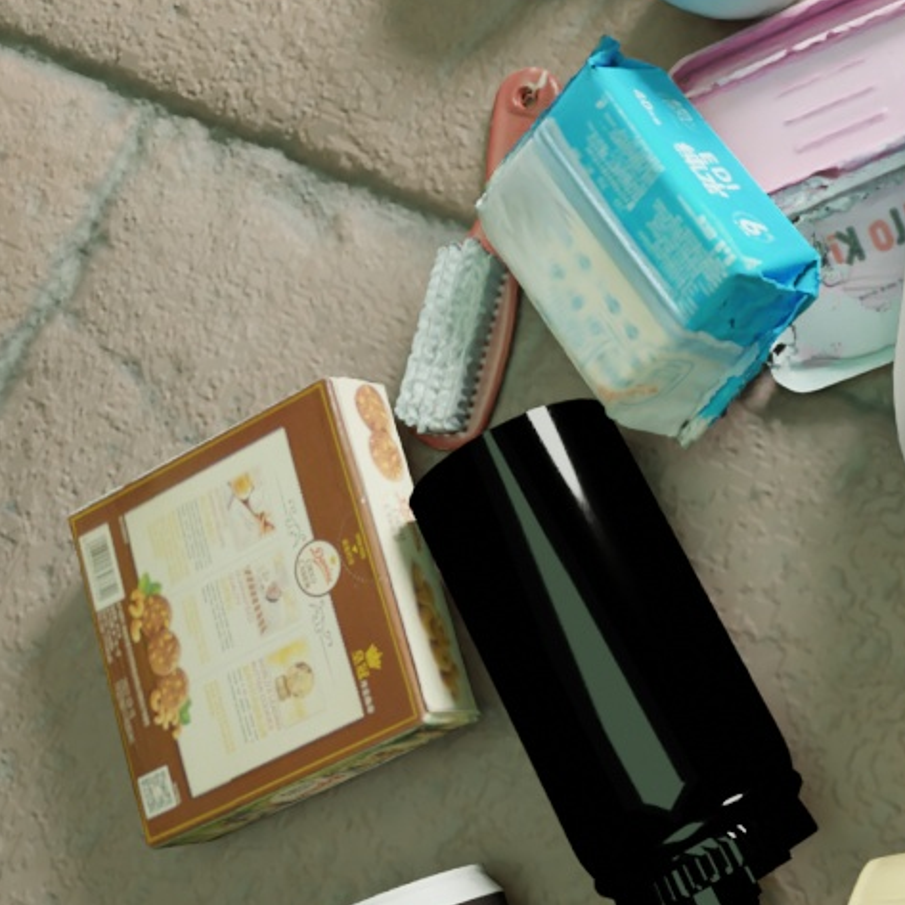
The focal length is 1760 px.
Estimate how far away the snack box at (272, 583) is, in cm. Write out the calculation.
Endpoints: (215, 436), (317, 795)
Actual size ≈ 14.9 cm
Size in the image = sqrt((317 - 215)^2 + (795 - 436)^2) = 373 px
Depth = focal length * actual size / size in the image = 1760 * 14.9 / 373 = 70.3 cm
